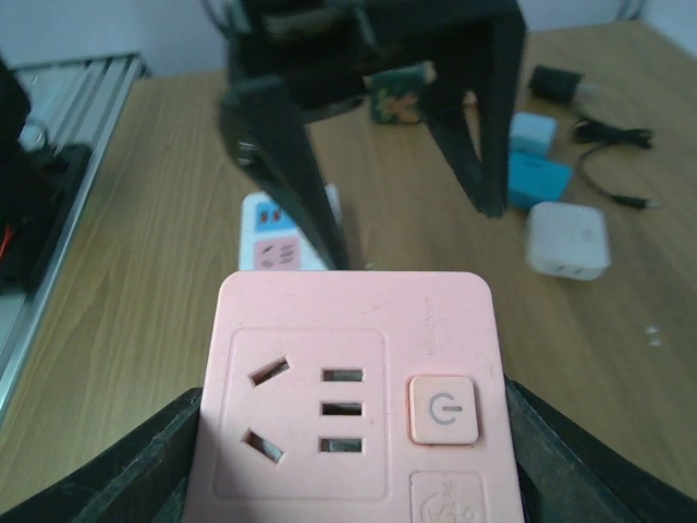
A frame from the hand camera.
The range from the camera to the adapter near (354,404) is 82 millimeters.
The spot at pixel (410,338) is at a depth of 87 millimeters.
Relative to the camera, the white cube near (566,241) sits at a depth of 324 millimeters.
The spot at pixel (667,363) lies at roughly 276 millimeters from the camera.
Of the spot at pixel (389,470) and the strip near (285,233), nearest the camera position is the spot at pixel (389,470).
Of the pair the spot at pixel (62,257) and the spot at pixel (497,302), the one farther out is the spot at pixel (62,257).
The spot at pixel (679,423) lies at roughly 252 millimeters from the camera.
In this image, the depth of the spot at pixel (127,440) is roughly 71 millimeters.
